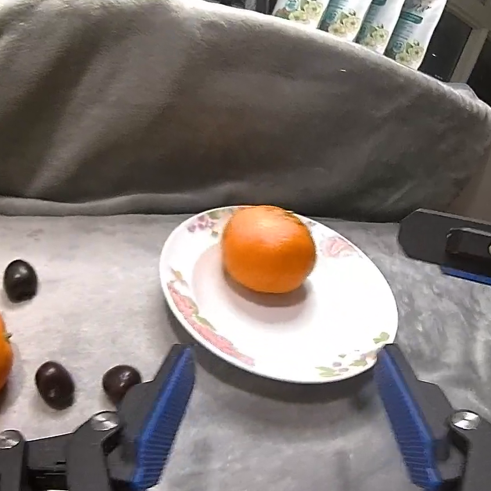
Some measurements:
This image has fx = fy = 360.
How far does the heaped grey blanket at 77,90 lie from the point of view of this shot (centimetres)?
It's about 23.3 centimetres away.
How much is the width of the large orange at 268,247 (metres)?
Roughly 0.068 metres.
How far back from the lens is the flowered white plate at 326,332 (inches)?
Estimated at 10.3 inches.
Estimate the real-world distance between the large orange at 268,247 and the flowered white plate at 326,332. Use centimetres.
They're about 7.7 centimetres apart.
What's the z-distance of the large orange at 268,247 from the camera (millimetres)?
That's 245 millimetres.
